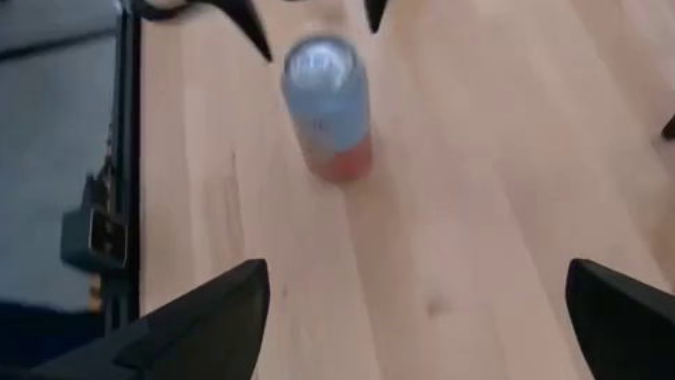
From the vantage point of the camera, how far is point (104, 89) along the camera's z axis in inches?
69.40

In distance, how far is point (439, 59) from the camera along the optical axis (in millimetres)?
471

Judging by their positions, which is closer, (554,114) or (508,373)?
(508,373)

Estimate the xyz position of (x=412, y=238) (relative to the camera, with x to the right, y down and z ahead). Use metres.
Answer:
(0.065, 0.042, 0.387)

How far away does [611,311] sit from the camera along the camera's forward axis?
85 millimetres

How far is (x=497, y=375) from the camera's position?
32.6cm

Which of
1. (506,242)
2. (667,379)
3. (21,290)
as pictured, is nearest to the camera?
(667,379)

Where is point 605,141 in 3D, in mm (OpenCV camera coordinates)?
(244, -45, 397)

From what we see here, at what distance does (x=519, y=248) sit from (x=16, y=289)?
1.546 m

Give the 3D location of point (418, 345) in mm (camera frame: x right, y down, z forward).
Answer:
(63, 120, 346)

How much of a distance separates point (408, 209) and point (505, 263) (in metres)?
0.094

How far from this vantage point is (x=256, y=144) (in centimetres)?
46.0

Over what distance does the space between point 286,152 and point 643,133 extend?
33.3cm

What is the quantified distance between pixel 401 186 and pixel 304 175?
9.2 centimetres

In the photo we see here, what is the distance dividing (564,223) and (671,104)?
0.166 m

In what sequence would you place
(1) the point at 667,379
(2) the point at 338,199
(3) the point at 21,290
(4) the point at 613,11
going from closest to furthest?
1. (1) the point at 667,379
2. (2) the point at 338,199
3. (4) the point at 613,11
4. (3) the point at 21,290

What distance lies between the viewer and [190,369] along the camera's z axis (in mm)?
71

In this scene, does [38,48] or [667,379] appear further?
[38,48]

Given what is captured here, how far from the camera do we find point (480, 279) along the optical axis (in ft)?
1.184

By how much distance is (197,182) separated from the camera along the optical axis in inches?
17.79

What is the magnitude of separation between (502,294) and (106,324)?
1.093 ft

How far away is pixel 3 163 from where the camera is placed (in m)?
1.676
